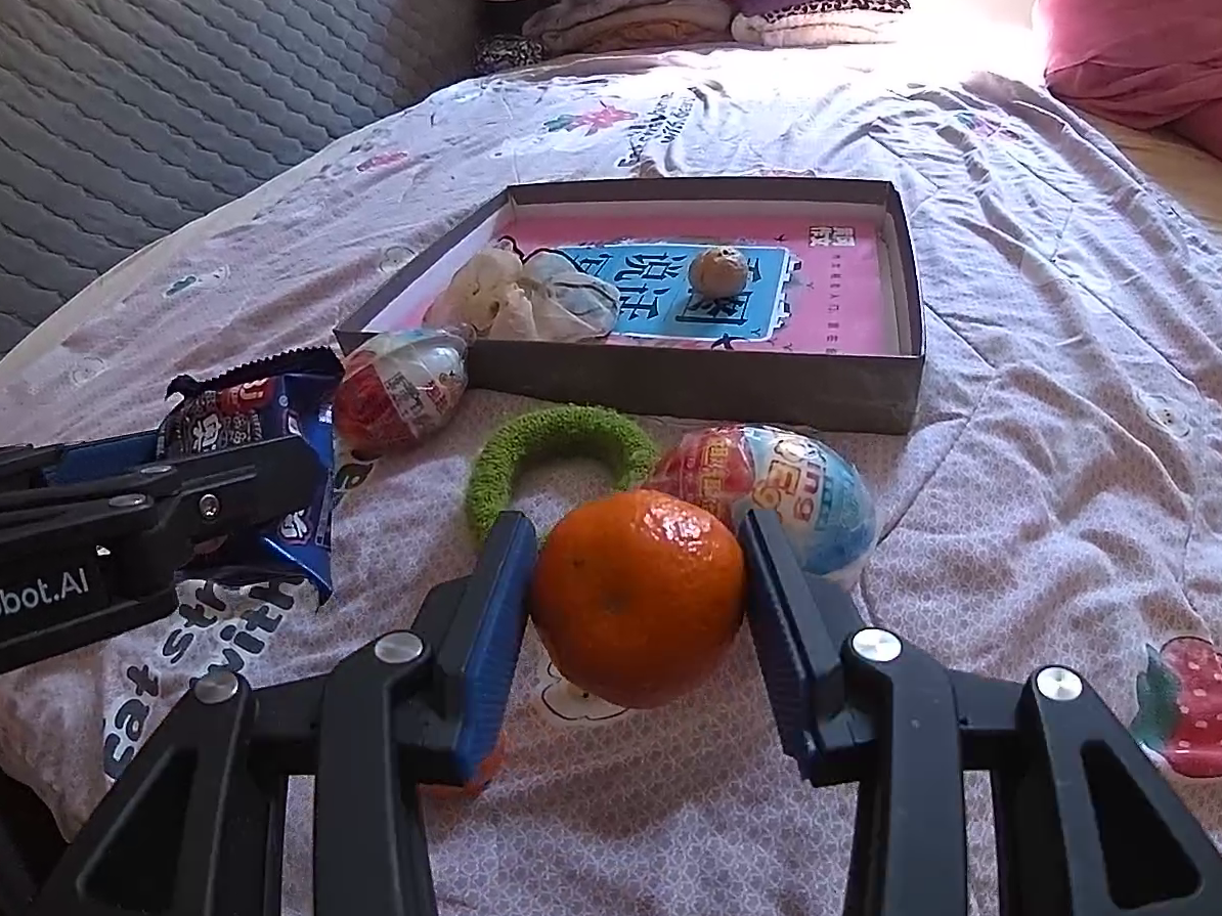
Operator: how long is the pale soft toy at (546,298) actually, not in the image
(Unit: m)
Robot: I'd put the pale soft toy at (546,298) at 0.091 metres.
Operator: What's the depth of the small orange in this frame? (Unit: m)
Robot: Estimated at 0.098 metres.
